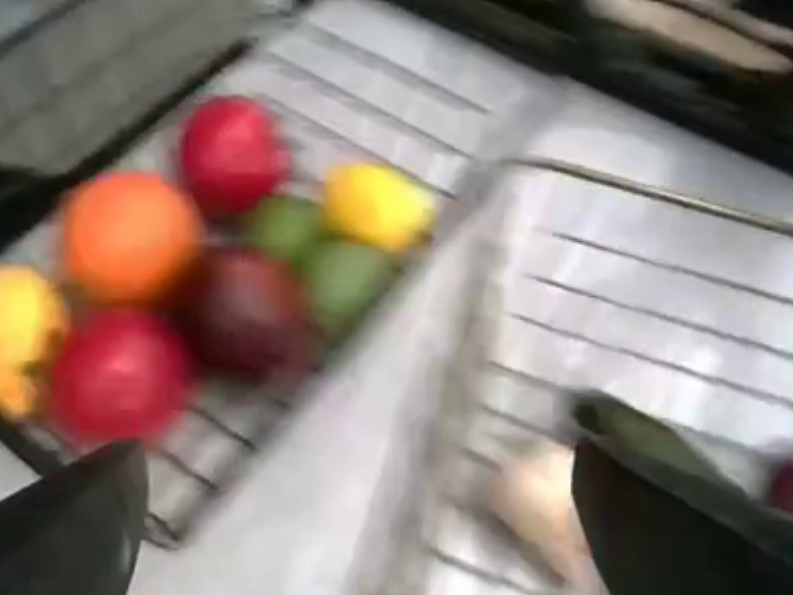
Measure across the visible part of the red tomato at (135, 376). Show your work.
Real size ≈ 6.2 cm
Opposite edges: (51, 376), (190, 376)
Size in the image = 190 − 51 = 139 px
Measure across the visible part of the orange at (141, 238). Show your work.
Real size ≈ 6.8 cm
Opposite edges: (64, 238), (200, 238)
Size in the image = 200 − 64 = 136 px
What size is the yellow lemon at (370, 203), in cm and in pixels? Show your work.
Real size ≈ 6.3 cm
Opposite edges: (324, 188), (428, 223)
Size in the image = √((428 − 324)² + (223 − 188)²) = 110 px
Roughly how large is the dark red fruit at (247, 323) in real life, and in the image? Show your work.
Real size ≈ 6.1 cm
Opposite edges: (247, 249), (247, 375)
Size in the image = 375 − 249 = 126 px
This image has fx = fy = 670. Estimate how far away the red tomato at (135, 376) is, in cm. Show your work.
Depth = focal length × real size ÷ size in the image = 670 × 6.2 ÷ 139 = 29.9 cm
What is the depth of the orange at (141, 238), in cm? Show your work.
Depth = focal length × real size ÷ size in the image = 670 × 6.8 ÷ 136 = 33.5 cm
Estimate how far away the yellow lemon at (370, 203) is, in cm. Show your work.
Depth = focal length × real size ÷ size in the image = 670 × 6.3 ÷ 110 = 38.4 cm
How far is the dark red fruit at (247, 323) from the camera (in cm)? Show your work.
Depth = focal length × real size ÷ size in the image = 670 × 6.1 ÷ 126 = 32.4 cm
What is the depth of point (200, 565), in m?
0.31
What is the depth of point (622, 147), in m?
0.46
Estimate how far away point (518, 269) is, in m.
0.40
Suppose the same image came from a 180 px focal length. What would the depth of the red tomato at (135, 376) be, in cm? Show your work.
Depth = focal length × real size ÷ size in the image = 180 × 6.2 ÷ 139 = 8.0 cm
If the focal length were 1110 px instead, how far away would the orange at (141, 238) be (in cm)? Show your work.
Depth = focal length × real size ÷ size in the image = 1110 × 6.8 ÷ 136 = 55.5 cm
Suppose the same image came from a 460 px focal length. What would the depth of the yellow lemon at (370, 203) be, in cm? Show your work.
Depth = focal length × real size ÷ size in the image = 460 × 6.3 ÷ 110 = 26.3 cm
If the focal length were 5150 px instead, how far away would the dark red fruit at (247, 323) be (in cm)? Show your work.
Depth = focal length × real size ÷ size in the image = 5150 × 6.1 ÷ 126 = 249.3 cm
